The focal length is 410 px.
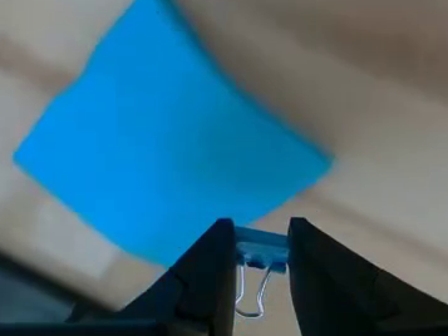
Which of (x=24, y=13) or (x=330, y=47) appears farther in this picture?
(x=24, y=13)

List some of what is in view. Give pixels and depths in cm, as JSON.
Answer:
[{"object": "small blue binder clip", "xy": [260, 252], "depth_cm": 10.2}]

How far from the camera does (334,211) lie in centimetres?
12.7

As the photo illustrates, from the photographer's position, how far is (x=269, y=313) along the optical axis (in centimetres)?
16.1

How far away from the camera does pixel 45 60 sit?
5.21 inches

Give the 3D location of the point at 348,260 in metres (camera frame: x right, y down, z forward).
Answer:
(0.024, 0.018, 0.080)

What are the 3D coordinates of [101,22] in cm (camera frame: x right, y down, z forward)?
(-3.6, -4.3, 11.9)

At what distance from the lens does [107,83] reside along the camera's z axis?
0.366 ft

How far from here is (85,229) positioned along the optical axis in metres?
0.173

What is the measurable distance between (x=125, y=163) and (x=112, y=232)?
0.096ft

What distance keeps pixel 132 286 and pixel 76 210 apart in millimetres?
61

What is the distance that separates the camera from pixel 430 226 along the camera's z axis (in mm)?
118

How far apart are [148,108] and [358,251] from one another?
0.080 meters

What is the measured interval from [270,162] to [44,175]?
0.242 ft

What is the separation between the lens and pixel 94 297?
0.197 m

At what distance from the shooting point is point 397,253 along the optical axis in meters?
0.127

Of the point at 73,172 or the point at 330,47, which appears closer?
the point at 330,47
